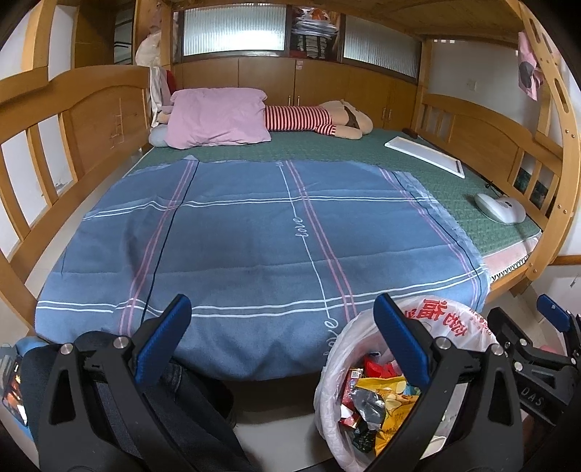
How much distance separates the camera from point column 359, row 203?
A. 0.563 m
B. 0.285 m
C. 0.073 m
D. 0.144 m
A.

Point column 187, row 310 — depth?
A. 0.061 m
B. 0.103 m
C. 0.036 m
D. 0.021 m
B.

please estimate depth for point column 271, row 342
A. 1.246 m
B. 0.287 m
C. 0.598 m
B.

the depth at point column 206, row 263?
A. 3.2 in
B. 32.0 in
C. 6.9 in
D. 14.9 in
D.

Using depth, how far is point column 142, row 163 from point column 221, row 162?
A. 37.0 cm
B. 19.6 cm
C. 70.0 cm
A.

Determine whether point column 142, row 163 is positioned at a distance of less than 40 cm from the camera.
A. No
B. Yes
A.

